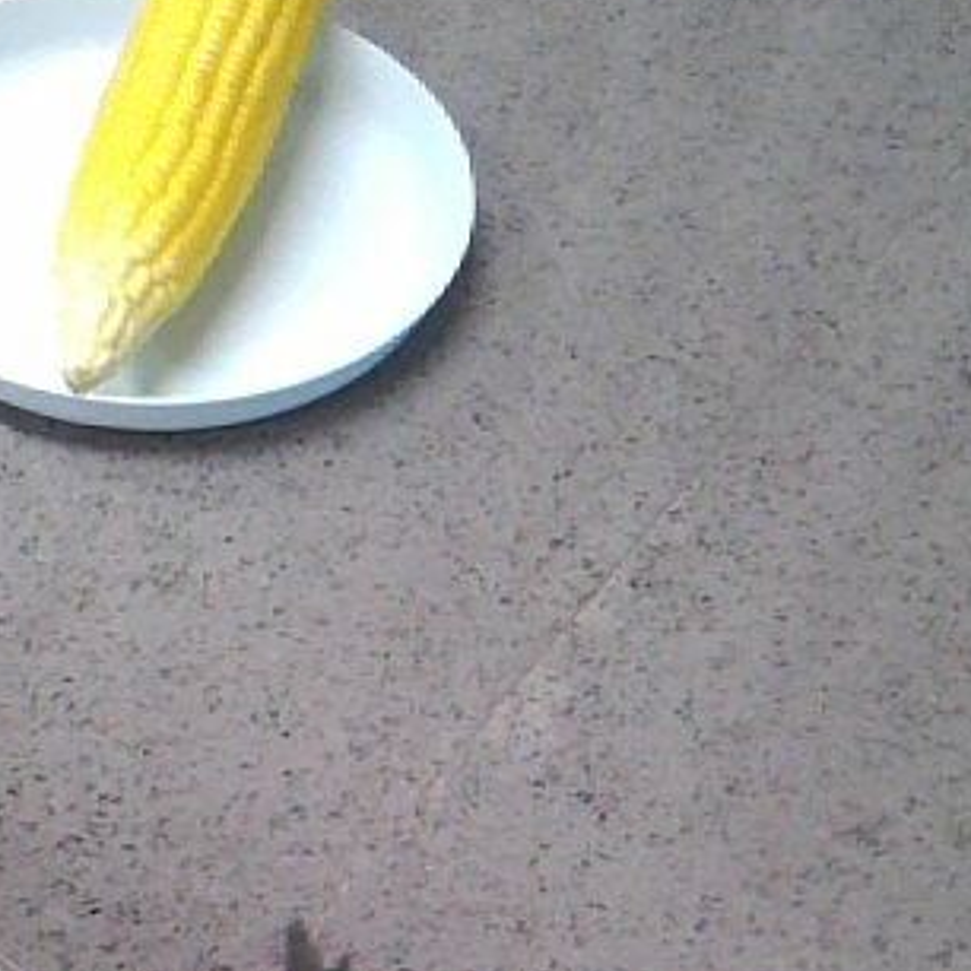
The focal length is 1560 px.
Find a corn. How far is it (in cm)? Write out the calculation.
Pixel: (191, 112)
Endpoints: (94, 127), (251, 189)
Apparent span = sqrt((251 - 94)^2 + (189 - 127)^2) = 169 px
Physical span ≈ 4.4 cm
Depth = focal length * physical span / apparent span = 1560 * 4.4 / 169 = 40.6 cm
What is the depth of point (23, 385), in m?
0.394
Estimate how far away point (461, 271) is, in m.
0.459
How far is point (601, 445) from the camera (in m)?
0.422
